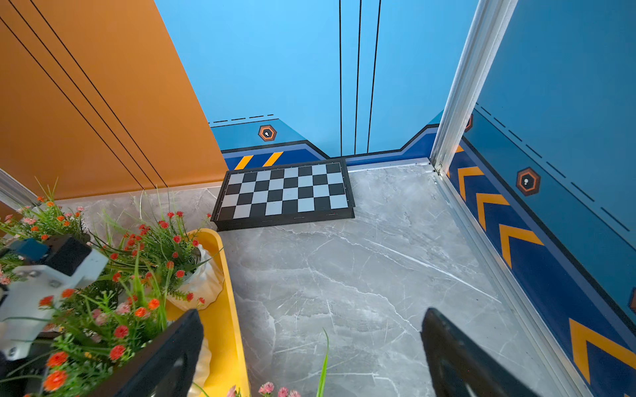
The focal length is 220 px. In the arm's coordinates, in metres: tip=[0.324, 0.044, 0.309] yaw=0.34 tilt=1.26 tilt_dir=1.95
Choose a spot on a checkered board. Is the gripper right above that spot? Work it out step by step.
Checkered board: pixel (284, 192)
Where the gripper would land: below the picture
Error right in the picture ≈ -0.097 m
Error up in the picture ≈ 0.343 m
Picture right, in the arm's axes = (cos(yaw), sin(yaw)) = (cos(0.34), sin(0.34)) = (0.943, 0.333)
Picture up, in the arm's axes = (-sin(yaw), cos(yaw)) = (-0.333, 0.943)
Move = error right × picture right + error up × picture up = -0.097 × (0.943, 0.333) + 0.343 × (-0.333, 0.943) = (-0.206, 0.291) m
Target = tip + move = (0.324, 0.044) + (-0.206, 0.291) = (0.118, 0.335) m
Distance to move = √((-0.206)² + 0.291²) = 0.357 m
Lined up (within 0.02 m)? 0.357 ≥ 0.02, so no
